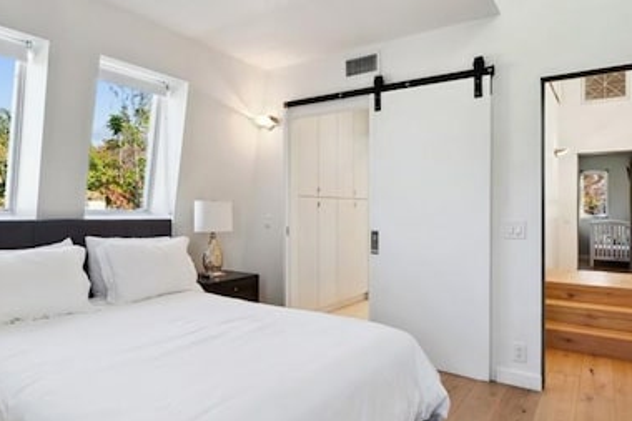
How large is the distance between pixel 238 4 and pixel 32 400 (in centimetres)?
278

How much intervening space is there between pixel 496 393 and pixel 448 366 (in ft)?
1.44

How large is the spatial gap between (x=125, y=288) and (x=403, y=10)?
2722 mm

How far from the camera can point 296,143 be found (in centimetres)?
456

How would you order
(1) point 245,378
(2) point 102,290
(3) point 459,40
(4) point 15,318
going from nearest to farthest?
(1) point 245,378
(4) point 15,318
(2) point 102,290
(3) point 459,40

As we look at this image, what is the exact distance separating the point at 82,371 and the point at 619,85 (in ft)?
26.8

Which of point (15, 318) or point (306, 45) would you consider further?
point (306, 45)

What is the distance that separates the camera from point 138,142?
373 cm

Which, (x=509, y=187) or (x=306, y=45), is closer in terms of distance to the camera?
(x=509, y=187)

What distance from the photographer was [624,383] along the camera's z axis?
329 cm

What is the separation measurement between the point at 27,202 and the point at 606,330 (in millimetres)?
4762

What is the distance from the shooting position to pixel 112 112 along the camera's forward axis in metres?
3.48

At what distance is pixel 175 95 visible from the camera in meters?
3.84

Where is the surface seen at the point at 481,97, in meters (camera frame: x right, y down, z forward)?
(1.19, -0.82, 3.37)

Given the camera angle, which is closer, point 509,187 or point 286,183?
point 509,187

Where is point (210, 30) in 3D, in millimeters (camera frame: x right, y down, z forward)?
(-876, -1462, 3619)

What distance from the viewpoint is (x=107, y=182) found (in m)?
3.46

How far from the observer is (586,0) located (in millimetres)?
3098

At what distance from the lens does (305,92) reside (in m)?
4.30

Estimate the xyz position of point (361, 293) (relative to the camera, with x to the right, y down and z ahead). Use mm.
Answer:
(588, 1120, 5976)

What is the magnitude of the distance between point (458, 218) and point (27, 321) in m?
2.88

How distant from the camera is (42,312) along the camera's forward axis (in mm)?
2244

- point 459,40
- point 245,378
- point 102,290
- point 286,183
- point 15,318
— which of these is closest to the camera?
point 245,378
